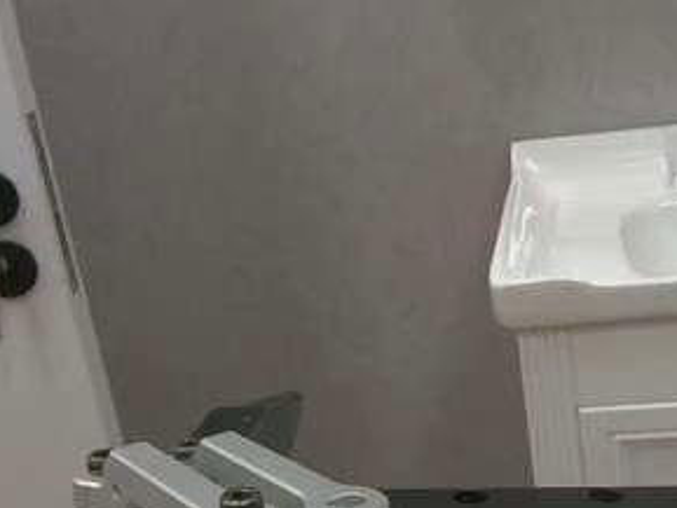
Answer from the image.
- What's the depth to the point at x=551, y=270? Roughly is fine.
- Maybe 96cm.
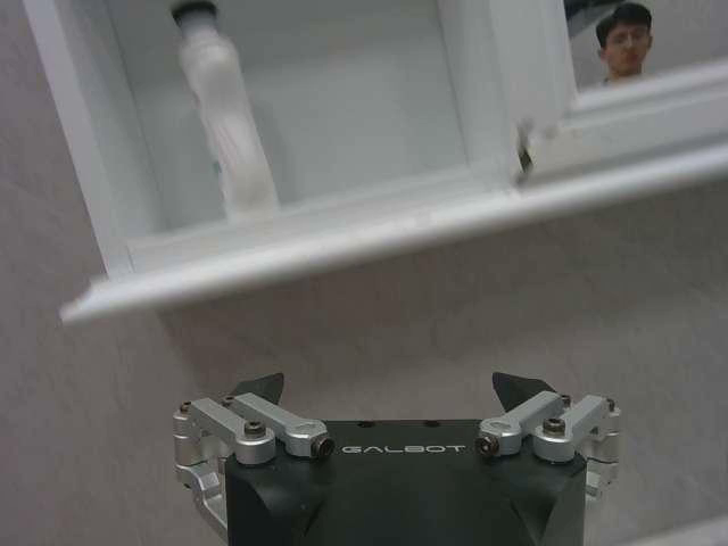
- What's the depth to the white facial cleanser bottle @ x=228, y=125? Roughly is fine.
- Maybe 31cm.
